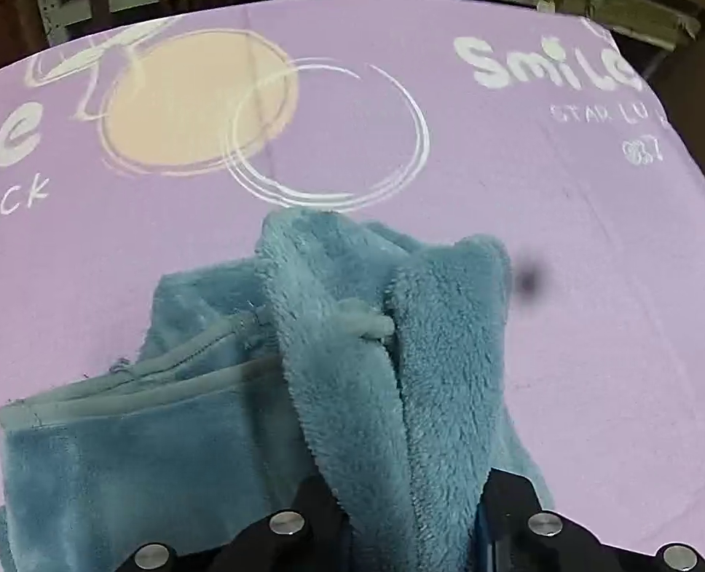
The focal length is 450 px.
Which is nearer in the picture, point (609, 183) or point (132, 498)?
point (132, 498)

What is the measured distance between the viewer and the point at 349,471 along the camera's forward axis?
0.282 feet

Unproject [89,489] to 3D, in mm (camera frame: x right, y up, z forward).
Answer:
(-122, -86, 161)

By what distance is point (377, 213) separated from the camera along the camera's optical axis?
0.280 m

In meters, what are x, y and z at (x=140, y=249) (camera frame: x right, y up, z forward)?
(-0.128, 0.024, 0.248)

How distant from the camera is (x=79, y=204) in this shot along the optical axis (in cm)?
25.4

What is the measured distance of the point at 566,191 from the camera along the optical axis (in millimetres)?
317

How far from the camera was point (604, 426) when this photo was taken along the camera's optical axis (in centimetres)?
23.5

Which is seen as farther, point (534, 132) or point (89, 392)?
point (534, 132)

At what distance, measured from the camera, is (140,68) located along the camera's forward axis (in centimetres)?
30.7

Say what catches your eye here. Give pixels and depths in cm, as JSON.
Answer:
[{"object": "blue fleece garment", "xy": [372, 399], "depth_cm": 9.2}, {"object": "purple printed tablecloth", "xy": [598, 283], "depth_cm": 28.3}]

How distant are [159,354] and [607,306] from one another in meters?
0.279

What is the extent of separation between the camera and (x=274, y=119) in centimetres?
30.3

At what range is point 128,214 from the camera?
256mm

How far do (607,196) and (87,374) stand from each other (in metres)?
0.393

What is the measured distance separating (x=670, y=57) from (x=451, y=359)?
5.784 ft

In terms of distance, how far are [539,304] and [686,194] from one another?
0.250 metres

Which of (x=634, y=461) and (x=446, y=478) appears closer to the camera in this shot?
(x=446, y=478)
